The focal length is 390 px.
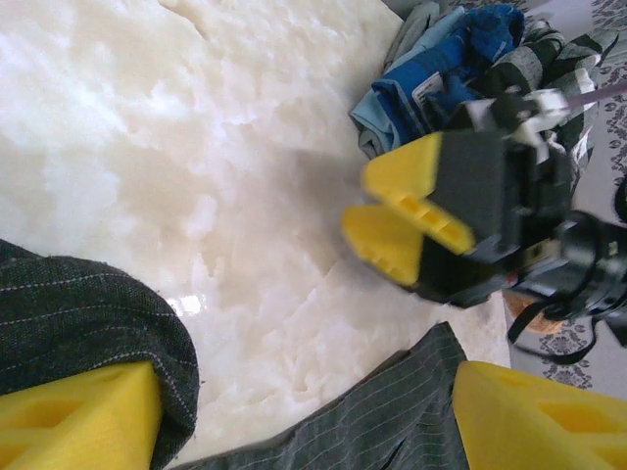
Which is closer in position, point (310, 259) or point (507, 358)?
point (310, 259)

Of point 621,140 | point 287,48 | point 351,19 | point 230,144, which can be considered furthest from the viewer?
point 621,140

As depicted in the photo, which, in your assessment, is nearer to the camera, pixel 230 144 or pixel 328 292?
pixel 230 144

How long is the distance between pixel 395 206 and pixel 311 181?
0.296 ft

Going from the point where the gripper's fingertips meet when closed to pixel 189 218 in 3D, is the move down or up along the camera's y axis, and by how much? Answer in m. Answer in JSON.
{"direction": "up", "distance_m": 0.044}

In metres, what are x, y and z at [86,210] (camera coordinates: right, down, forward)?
(-0.087, -0.011, 0.152)

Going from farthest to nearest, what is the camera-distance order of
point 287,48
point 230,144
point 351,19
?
point 351,19
point 287,48
point 230,144

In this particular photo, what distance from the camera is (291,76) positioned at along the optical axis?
0.262m

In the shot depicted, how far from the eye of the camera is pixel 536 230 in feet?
0.634

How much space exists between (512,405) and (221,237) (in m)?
0.160

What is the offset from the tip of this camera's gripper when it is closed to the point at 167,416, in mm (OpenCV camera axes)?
(-37, 12, 6)

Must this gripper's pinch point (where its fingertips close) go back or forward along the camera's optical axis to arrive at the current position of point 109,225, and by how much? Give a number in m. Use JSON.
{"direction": "forward", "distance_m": 0.064}

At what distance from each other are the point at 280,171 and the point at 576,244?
0.171m

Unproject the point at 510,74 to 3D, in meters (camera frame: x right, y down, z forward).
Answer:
(0.151, -0.121, 0.282)

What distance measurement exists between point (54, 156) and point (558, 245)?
0.723 ft

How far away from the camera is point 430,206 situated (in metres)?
0.173

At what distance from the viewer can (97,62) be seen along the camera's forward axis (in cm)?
16.1

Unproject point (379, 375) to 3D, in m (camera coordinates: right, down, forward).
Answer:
(0.057, 0.109, 0.304)

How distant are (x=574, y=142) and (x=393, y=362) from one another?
0.783 feet

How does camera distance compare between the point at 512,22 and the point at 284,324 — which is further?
the point at 512,22

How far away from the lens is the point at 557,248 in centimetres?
18.0

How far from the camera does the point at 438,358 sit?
0.391 meters

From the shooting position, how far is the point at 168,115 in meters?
0.185

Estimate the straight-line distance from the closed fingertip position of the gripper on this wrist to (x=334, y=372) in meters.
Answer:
0.183

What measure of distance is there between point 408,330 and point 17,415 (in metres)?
0.333

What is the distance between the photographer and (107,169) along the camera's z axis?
6.29 inches

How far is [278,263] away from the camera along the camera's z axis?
0.234 m
